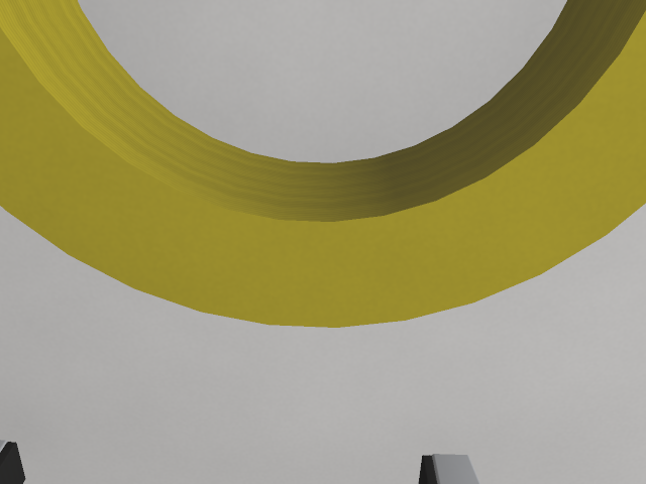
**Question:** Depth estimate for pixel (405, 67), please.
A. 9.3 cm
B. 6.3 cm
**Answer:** A.

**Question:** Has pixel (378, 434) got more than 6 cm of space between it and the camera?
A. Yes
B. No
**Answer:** A.

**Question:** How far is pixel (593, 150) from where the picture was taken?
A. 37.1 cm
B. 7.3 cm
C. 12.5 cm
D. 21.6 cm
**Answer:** B.

